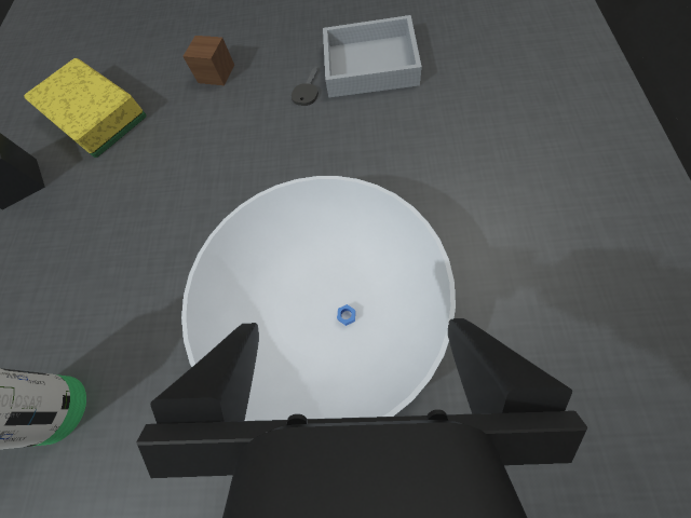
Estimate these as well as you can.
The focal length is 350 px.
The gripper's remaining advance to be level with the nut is 0.108m.
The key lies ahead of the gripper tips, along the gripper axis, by 0.294m.
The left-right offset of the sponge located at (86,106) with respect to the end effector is 0.251m to the left.
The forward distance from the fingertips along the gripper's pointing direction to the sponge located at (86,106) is 0.284m.
